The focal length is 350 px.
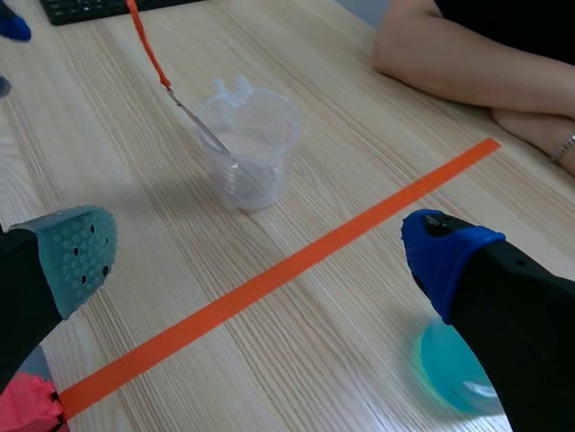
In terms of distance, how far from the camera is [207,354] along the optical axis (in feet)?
0.907

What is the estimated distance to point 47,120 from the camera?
1.347ft

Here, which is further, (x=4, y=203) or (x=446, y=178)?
(x=446, y=178)

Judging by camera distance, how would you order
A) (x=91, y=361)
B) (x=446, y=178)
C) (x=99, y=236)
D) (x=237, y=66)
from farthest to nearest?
(x=237, y=66), (x=446, y=178), (x=91, y=361), (x=99, y=236)

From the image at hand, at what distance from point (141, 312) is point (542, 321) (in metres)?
0.291

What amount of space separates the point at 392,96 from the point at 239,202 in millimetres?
294

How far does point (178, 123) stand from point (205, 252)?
0.186m

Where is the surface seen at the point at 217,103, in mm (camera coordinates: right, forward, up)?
(-71, 330, 104)

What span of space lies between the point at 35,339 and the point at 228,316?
8.66 inches

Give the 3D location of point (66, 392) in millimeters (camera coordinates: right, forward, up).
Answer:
(-165, 252, -130)

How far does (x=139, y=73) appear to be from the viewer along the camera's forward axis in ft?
1.568

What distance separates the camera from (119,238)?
0.336m

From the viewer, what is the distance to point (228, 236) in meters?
0.342

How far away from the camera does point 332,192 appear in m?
0.386

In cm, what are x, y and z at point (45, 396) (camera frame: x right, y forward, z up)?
(-17.2, 24.1, -12.6)

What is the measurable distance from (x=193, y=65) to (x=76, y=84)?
0.506ft

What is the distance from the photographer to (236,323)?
11.53 inches

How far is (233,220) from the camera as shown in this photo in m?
0.352

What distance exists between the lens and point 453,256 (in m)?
0.090

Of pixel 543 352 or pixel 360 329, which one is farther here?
pixel 360 329

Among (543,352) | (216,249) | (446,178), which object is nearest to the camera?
(543,352)

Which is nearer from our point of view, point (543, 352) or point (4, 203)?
point (543, 352)

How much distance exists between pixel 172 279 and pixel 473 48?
1.458ft
